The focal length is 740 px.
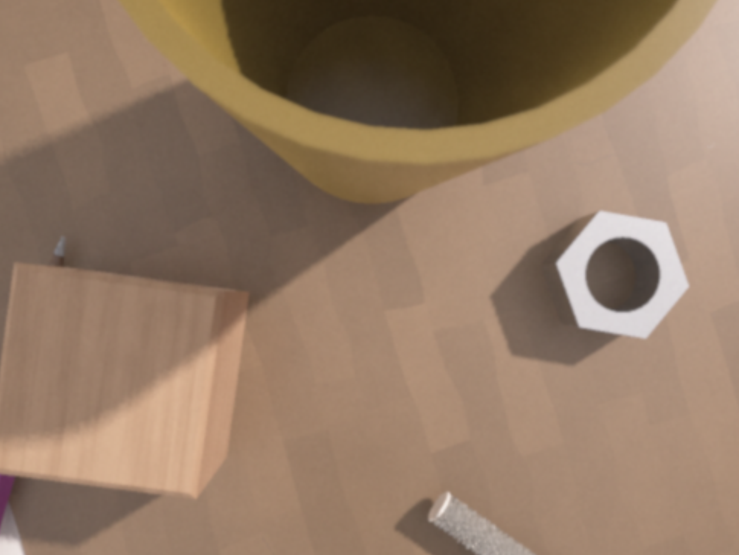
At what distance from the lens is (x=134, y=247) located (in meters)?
0.17

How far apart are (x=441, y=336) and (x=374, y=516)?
4.5 cm

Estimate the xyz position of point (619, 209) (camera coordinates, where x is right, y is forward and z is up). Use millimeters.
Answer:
(59, 177, 16)

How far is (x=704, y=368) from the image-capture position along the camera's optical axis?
0.580 feet

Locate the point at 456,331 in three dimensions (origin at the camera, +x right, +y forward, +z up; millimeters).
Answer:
(20, 175, -13)

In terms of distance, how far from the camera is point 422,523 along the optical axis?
0.17 meters

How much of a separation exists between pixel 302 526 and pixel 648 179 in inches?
4.56

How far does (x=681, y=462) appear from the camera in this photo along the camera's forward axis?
176mm

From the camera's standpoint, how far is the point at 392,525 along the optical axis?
173 millimetres

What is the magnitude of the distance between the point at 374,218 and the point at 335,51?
39mm

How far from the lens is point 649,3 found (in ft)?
0.26

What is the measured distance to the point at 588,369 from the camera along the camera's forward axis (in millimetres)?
176

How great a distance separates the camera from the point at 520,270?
176mm

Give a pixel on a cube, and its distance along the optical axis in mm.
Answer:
[116,380], 134 mm

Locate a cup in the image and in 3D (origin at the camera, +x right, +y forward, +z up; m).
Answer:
(415, 37), at (0.010, 0.172, 0.055)

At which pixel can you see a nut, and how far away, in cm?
[648, 264], 16.9 cm

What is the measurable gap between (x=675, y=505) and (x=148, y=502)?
0.12 metres
